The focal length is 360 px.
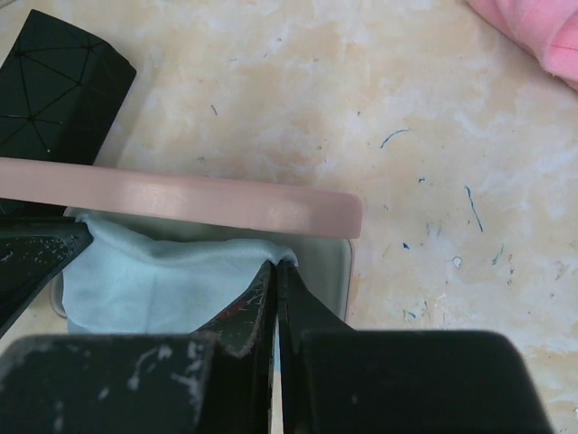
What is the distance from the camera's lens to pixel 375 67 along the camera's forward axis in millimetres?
196

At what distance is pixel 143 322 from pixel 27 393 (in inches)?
6.55

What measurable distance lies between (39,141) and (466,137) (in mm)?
223

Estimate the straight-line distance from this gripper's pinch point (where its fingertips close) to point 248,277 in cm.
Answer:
2.2

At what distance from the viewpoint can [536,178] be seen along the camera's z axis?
175 mm

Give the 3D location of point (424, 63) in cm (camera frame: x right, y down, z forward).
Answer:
(7.4, -8.5, 19.2)

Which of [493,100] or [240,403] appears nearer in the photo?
[240,403]

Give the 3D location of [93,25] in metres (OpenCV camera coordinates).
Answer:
(-0.128, -0.127, 0.230)

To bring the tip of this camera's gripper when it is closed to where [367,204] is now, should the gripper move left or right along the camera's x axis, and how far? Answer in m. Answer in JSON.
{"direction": "right", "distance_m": 0.045}

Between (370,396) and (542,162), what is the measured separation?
0.194 m

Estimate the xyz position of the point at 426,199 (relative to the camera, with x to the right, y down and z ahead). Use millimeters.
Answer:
(71, -11, 182)

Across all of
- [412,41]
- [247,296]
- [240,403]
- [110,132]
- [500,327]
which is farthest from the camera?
[110,132]

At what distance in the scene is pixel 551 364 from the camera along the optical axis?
0.164 meters

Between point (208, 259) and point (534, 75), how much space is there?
0.626 feet

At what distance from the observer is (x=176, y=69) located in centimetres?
21.6

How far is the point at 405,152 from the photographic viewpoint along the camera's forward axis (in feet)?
0.614

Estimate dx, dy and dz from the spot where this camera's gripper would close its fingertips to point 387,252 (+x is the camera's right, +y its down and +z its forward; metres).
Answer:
(0.055, -0.003, 0.033)

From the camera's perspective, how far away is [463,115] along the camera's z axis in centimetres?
18.5

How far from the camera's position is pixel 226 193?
4.33 inches

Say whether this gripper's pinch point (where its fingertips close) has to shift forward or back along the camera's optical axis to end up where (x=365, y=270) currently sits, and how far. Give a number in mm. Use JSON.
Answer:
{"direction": "forward", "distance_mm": 34}

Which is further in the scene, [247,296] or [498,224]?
[498,224]

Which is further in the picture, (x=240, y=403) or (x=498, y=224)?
(x=498, y=224)

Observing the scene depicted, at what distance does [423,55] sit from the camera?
0.631 ft

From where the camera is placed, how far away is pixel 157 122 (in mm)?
213

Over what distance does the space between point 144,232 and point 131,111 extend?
0.080 meters

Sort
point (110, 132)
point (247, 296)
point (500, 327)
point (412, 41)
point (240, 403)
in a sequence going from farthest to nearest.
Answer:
point (110, 132)
point (412, 41)
point (500, 327)
point (247, 296)
point (240, 403)
